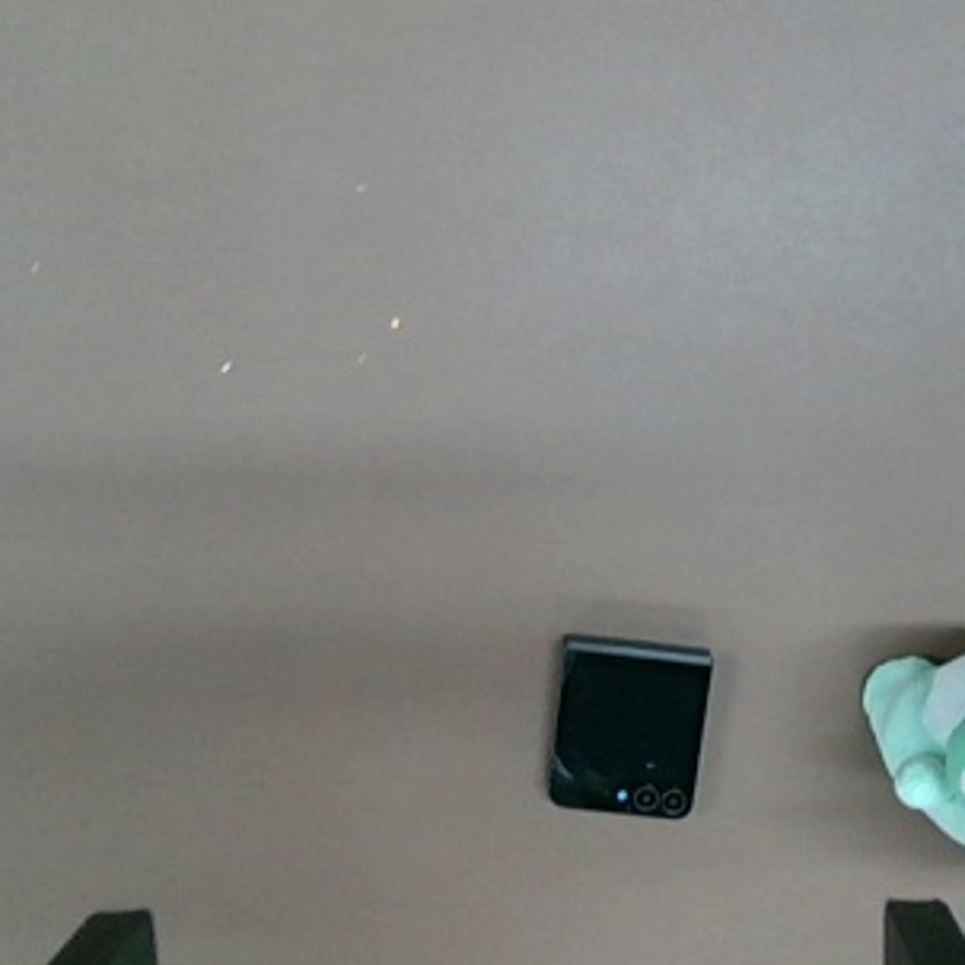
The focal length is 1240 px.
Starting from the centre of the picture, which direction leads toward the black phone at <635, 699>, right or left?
right

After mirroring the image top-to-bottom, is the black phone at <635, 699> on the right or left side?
right

